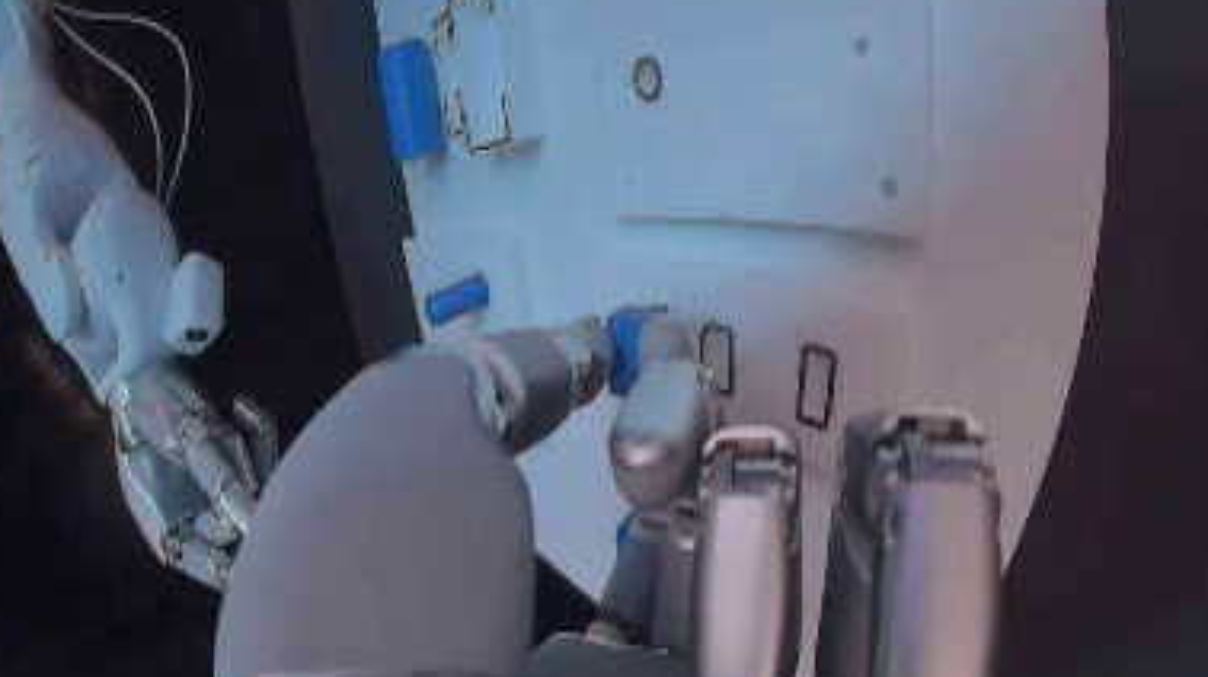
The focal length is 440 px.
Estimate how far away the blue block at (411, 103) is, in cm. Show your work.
Actual size: about 5.5 cm
Edges: (404, 44), (419, 157)
Size in the image = sqrt((419 - 404)^2 + (157 - 44)^2) = 114 px
Distance from the camera = focal length * actual size / size in the image = 440 * 5.5 / 114 = 21.2 cm
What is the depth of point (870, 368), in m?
0.116
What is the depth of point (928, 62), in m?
0.075
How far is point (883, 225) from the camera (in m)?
0.098
